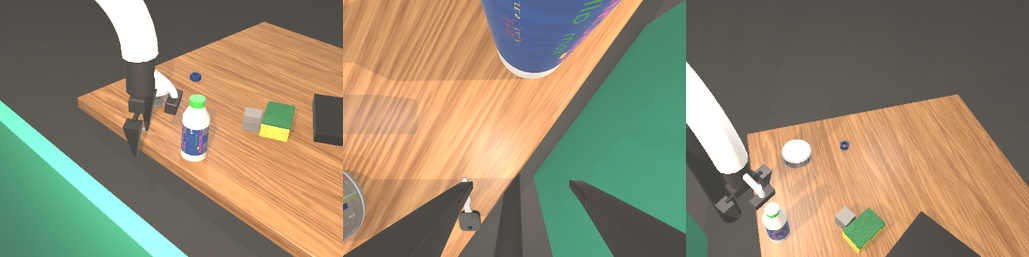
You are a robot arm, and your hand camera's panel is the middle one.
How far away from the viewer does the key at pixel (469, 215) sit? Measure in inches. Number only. 4.2
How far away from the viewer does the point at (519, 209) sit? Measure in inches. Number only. 19.9
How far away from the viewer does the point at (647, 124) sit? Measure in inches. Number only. 13.3
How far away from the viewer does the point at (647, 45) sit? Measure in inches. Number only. 21.3
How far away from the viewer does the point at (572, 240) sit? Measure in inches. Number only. 13.2
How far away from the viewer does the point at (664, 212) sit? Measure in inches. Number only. 8.7
